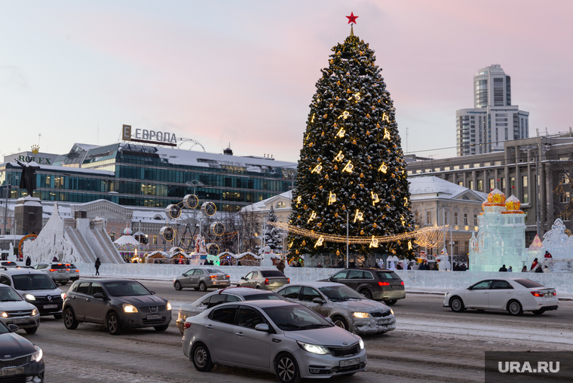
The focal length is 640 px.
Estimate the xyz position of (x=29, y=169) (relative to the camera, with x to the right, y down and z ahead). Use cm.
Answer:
(-2539, -220, 6312)

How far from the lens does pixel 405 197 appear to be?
139ft

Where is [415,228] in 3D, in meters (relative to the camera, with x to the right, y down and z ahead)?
(8.57, 2.49, 42.53)

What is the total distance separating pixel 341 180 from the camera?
40750mm

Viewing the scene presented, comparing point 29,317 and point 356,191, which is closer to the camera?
point 29,317

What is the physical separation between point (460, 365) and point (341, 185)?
93.3ft

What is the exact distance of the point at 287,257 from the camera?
145 feet

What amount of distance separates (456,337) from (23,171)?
2173 inches

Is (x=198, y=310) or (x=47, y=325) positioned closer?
(x=198, y=310)

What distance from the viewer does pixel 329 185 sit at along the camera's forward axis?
40531 millimetres

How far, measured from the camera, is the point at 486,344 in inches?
595

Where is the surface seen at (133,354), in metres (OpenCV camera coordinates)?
(-3.34, 3.57, 13.98)

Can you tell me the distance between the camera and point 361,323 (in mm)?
16156

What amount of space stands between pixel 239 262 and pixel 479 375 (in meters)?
49.4

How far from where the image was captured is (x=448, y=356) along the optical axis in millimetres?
13453

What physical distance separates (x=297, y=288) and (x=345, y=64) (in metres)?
26.2

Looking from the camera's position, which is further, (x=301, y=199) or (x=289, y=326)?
(x=301, y=199)

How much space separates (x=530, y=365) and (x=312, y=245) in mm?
28722

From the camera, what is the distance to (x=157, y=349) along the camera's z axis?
48.4 ft

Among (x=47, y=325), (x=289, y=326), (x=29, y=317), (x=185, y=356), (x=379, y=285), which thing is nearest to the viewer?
(x=289, y=326)

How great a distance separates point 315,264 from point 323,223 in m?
4.71

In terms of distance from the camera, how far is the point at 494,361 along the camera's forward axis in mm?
12836

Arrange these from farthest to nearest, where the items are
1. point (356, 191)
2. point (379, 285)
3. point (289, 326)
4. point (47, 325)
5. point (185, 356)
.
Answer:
point (356, 191), point (379, 285), point (47, 325), point (185, 356), point (289, 326)
